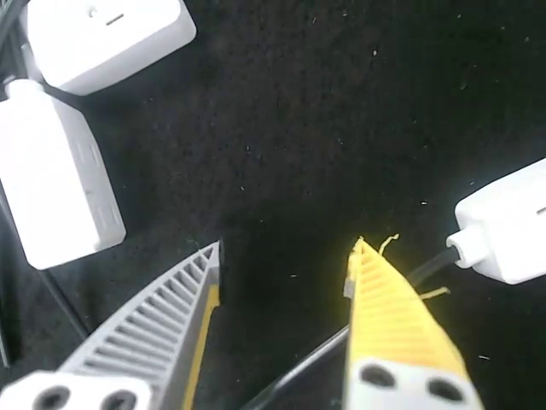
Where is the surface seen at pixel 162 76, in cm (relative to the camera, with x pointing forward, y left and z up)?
(14.0, 3.6, 4.4)

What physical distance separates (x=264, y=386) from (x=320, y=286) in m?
0.041

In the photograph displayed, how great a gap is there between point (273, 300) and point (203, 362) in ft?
0.109

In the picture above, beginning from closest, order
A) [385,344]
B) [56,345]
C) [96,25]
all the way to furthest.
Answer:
[385,344]
[96,25]
[56,345]

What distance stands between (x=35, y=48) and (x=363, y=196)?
0.118 meters

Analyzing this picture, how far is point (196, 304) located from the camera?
9.8 centimetres

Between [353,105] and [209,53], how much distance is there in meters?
0.055

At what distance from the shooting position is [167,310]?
0.095 meters

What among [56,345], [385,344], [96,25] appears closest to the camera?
[385,344]

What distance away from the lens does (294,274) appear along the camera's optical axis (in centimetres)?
14.0

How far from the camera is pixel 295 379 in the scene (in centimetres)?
13.9

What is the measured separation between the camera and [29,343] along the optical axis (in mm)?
139

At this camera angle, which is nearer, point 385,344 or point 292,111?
point 385,344

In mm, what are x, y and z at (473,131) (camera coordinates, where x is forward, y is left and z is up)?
(141, -76, 25)

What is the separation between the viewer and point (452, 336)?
0.140 m

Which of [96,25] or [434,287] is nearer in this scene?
[96,25]

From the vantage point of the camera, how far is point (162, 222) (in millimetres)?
140

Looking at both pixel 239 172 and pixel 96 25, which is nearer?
pixel 96 25

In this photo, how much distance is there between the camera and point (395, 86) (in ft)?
0.463

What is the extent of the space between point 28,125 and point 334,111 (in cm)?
9.8

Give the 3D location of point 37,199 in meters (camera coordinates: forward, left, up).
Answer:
(0.111, 0.064, 0.000)

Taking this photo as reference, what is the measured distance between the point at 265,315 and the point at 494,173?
97mm

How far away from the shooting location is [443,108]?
141 mm
